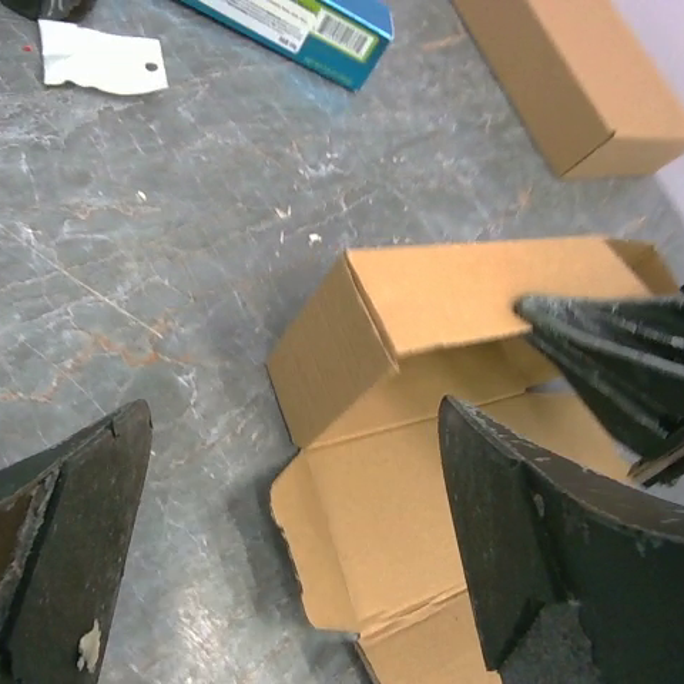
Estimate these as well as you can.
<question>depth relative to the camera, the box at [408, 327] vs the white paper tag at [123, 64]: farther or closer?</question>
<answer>Closer</answer>
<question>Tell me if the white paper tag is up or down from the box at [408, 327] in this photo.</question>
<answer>Up</answer>
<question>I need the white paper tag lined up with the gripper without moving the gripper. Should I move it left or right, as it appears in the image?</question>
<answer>Right</answer>
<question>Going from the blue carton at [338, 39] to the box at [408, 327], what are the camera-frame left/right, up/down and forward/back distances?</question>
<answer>Right: 1.5 centimetres, down: 20.7 centimetres, back: 17.5 centimetres</answer>
